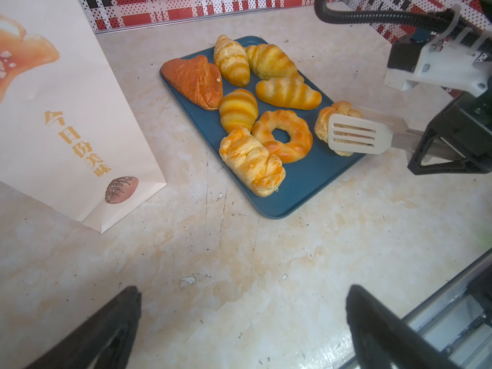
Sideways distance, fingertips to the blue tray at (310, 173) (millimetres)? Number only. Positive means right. +119
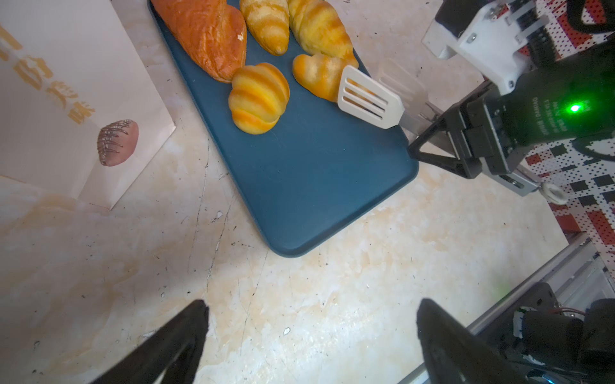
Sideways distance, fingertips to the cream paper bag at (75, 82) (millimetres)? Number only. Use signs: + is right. -148
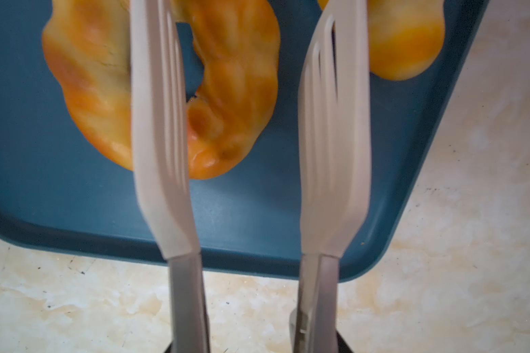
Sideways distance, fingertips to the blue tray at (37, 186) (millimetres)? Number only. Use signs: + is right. -132
